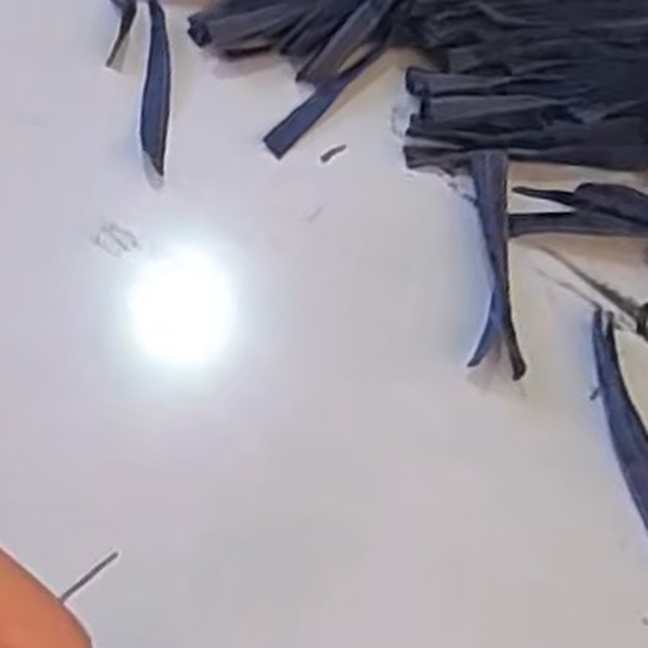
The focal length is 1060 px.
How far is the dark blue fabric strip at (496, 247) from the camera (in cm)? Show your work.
Edges: (489, 150), (489, 353)
Real span ~ 7.1 cm
Span in pixels = 353 - 150 = 203 px
Depth = focal length * real span / span in pixels = 1060 * 7.1 / 203 = 37.1 cm
